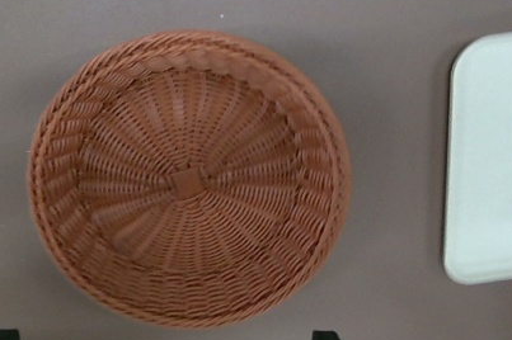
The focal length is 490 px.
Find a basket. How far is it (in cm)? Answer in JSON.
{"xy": [191, 164], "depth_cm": 48.1}
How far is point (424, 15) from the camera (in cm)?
45.3
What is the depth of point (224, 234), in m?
0.511
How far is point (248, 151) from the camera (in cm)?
47.9
